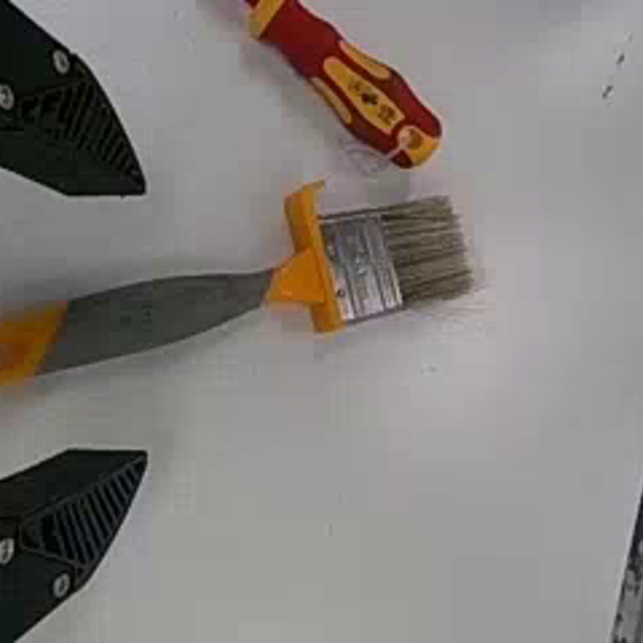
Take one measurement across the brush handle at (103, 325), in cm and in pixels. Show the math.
Physical span ≈ 2.1 cm
Edges: (96, 297), (111, 356)
Span in the image = √((111 − 96)² + (356 − 297)²) = 61 px
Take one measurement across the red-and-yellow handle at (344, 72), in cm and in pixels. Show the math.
Physical span ≈ 2.6 cm
Edges: (322, 95), (364, 53)
Span in the image = √((364 − 322)² + (95 − 53)²) = 59 px
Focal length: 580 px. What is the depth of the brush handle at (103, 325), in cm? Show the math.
Depth = focal length × physical span / span in the image = 580 × 2.1 / 61 = 20.0 cm
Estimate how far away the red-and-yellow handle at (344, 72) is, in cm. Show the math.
Depth = focal length × physical span / span in the image = 580 × 2.6 / 59 = 25.6 cm
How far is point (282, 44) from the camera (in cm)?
25.3
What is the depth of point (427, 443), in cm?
28.9
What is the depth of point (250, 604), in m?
0.231
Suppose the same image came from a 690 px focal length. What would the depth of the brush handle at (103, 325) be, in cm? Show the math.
Depth = focal length × physical span / span in the image = 690 × 2.1 / 61 = 23.8 cm
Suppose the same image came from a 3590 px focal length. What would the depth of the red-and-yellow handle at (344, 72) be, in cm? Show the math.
Depth = focal length × physical span / span in the image = 3590 × 2.6 / 59 = 158.2 cm
